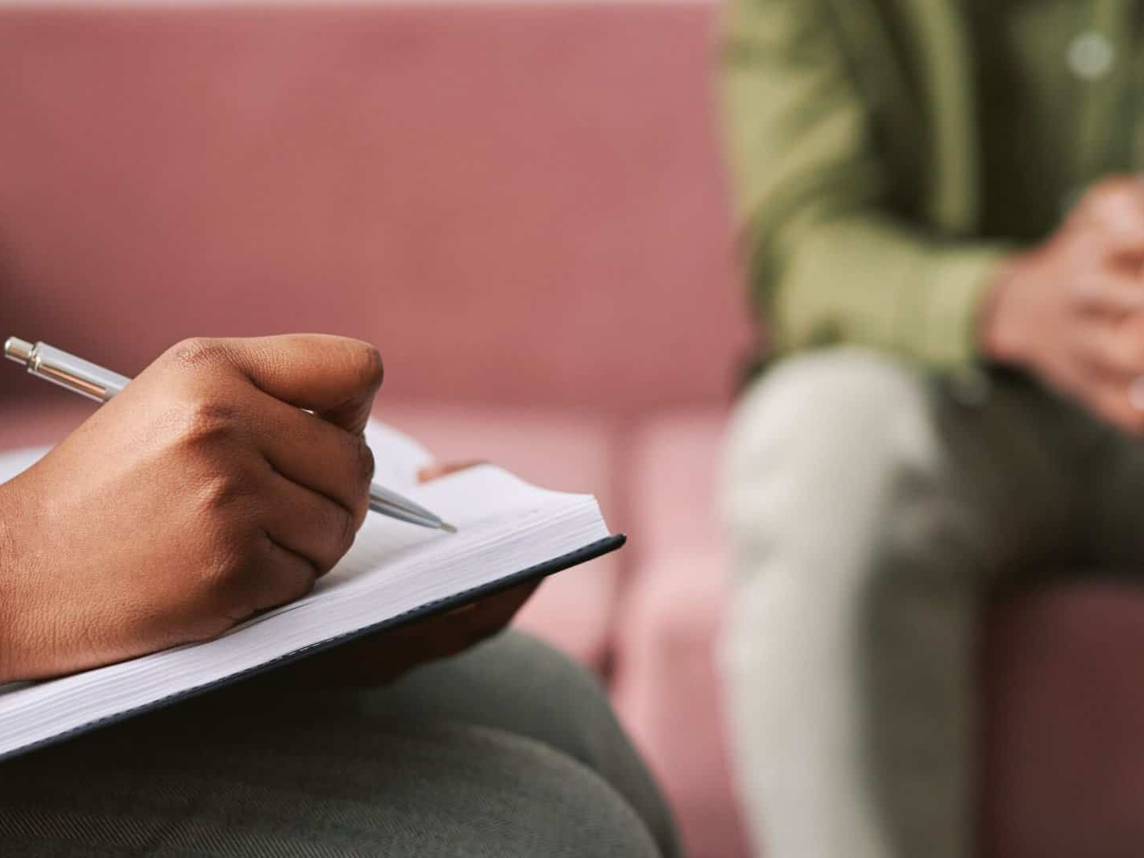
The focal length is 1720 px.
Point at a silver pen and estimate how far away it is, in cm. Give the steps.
Pixel: (113, 384)
Opposite edges: (5, 345), (452, 528)
Size in the image = √((452 - 5)² + (528 - 345)²) = 483 px
Physical size ≈ 12.7 cm
Depth = focal length × physical size / size in the image = 1720 × 12.7 / 483 = 45.2 cm
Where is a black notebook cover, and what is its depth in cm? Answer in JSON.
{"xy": [275, 664], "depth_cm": 41.3}
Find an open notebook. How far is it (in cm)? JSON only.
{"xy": [253, 646], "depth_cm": 41.7}
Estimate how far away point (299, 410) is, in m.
0.422
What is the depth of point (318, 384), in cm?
42.1
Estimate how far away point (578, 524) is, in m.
0.447
